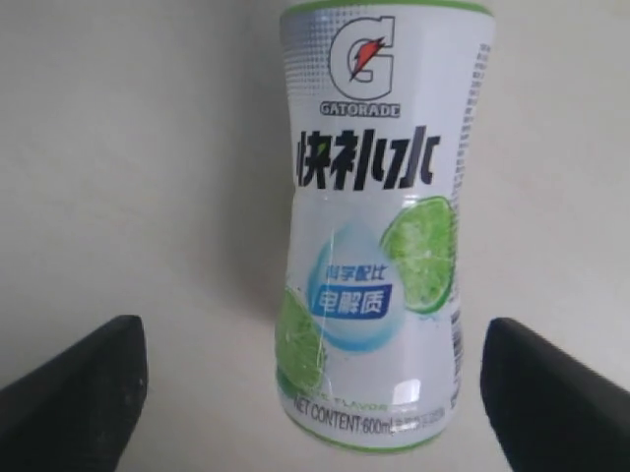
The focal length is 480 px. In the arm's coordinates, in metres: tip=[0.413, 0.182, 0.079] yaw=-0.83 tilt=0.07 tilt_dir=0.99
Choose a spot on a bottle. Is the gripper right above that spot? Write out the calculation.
Bottle: pixel (379, 226)
Spot straight below the gripper: (312, 282)
Error right in the picture ≈ 0.020 m
Error up in the picture ≈ 0.020 m
Picture right, in the arm's axes = (cos(yaw), sin(yaw)) = (cos(-0.83), sin(-0.83)) = (0.675, -0.738)
Picture up, in the arm's axes = (-sin(yaw), cos(yaw)) = (0.738, 0.675)
Move = error right × picture right + error up × picture up = 0.020 × (0.675, -0.738) + 0.020 × (0.738, 0.675) = (0.028, -0.001) m
Target = tip + move = (0.413, 0.182) + (0.028, -0.001) = (0.441, 0.181) m
Length of the move = √(0.028² + (-0.001)²) = 0.028 m
Lined up (within 0.02 m)? 0.028 ≥ 0.02, so no
